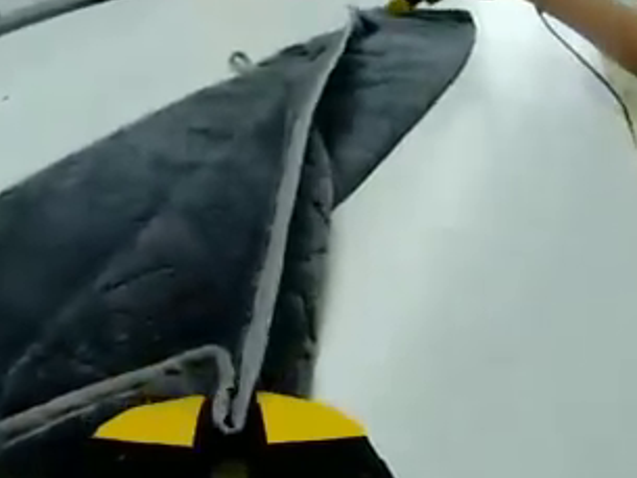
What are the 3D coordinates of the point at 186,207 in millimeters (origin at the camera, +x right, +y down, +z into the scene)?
(-64, -15, 208)

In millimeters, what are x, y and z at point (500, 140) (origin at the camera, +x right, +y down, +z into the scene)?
(134, -67, 297)

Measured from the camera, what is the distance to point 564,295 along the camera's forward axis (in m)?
0.181

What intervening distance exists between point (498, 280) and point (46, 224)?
0.736 ft

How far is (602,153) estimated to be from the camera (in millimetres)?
290

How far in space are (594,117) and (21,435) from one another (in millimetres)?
458

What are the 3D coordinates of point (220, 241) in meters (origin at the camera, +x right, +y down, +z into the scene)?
(-0.041, 0.001, 0.185)

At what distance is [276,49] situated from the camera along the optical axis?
473mm

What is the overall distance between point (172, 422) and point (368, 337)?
9.0 cm

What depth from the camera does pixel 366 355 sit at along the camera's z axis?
159mm

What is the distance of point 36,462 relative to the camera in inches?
4.10

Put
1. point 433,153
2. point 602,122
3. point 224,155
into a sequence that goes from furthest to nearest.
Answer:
point 602,122 → point 433,153 → point 224,155

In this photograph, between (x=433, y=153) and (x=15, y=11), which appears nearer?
(x=433, y=153)

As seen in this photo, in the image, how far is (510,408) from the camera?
139 mm

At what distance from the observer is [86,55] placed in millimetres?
509

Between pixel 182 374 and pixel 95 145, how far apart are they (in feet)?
0.686

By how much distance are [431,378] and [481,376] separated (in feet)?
0.065

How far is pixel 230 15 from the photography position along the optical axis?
670mm

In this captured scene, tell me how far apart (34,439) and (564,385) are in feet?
0.608

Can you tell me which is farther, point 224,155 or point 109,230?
point 224,155

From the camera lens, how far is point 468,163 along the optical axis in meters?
0.270

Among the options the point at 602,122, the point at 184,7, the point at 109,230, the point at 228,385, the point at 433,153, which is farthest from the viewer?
the point at 184,7

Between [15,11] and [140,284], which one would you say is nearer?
[140,284]
